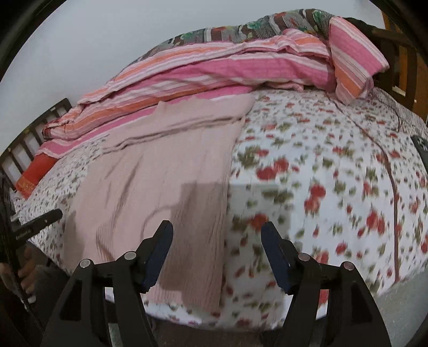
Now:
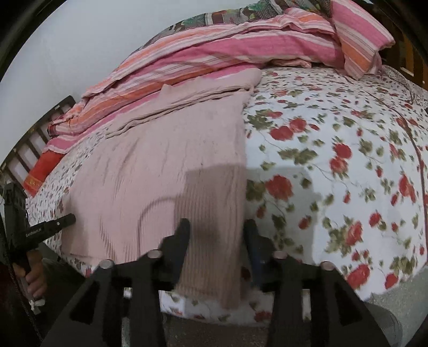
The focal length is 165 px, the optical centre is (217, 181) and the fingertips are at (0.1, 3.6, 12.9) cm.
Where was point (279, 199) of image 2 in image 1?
[258, 232]
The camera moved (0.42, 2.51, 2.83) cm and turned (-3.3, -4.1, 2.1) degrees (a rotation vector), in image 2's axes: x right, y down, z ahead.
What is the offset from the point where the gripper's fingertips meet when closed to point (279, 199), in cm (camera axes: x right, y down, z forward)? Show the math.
Same point in image 1: (258, 232)
Lens distortion: too large to triangulate
Depth by eye ≈ 11.9 cm
Right of the camera ≈ 4.7 cm
Down from the camera ≈ 1.4 cm
From the fingertips = (right, down, depth) - fingertips = (4.7, 1.4, 11.9) - (0.1, 3.6, 12.9) = (4.6, -2.2, -1.0) cm
Between the fingers? no
